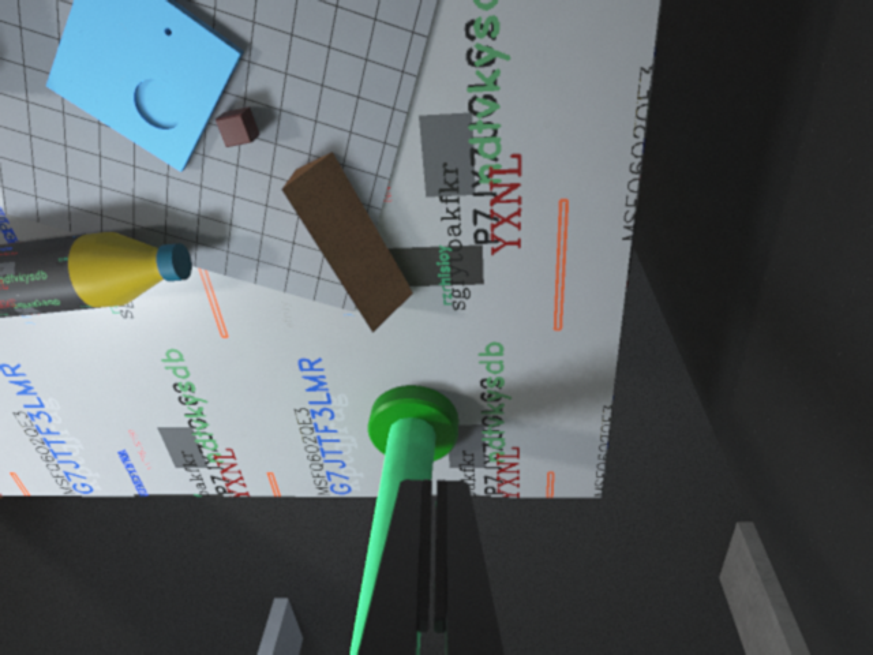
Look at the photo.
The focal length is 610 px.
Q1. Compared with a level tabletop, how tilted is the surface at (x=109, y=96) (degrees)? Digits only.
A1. 0

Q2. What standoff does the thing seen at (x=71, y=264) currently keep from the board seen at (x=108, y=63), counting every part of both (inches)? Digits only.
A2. 2.2

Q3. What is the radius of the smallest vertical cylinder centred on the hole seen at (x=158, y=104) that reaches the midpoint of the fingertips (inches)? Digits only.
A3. 8.8

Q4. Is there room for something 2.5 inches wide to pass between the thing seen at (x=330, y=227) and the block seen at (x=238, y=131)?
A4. no

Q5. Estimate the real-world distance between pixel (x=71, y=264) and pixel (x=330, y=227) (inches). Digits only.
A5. 8.0

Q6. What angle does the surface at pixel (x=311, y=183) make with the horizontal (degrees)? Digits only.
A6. 51

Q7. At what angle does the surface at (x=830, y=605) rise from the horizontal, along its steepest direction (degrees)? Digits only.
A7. 90

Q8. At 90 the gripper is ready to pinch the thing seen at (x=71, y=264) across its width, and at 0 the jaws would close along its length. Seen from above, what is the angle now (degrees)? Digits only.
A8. 10

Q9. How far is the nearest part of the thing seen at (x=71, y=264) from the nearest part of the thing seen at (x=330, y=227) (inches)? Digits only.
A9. 4.3

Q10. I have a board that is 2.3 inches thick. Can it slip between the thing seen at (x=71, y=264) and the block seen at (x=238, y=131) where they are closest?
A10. yes

